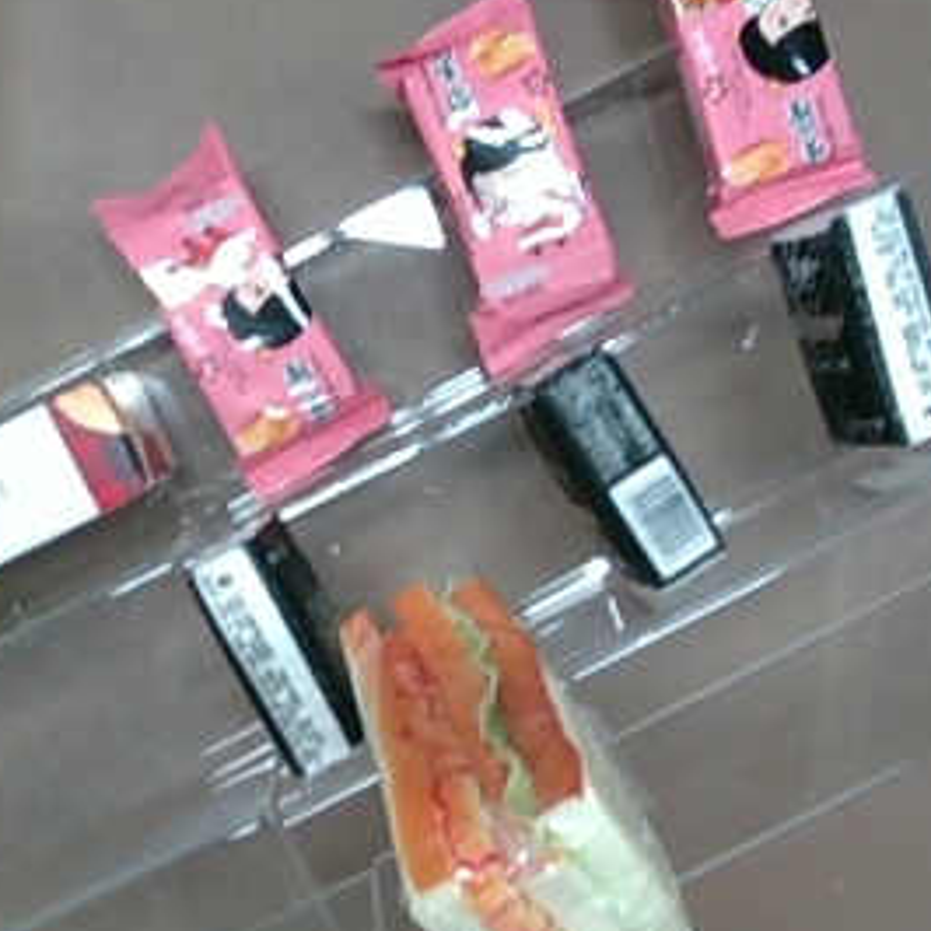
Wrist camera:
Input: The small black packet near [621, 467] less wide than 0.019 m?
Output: no
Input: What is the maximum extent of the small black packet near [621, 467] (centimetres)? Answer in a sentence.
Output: The span of the small black packet near [621, 467] along its longest direction is 7.3 cm.
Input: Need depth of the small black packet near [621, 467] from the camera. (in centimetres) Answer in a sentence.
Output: The small black packet near [621, 467] lies at roughly 40.1 cm from the camera.
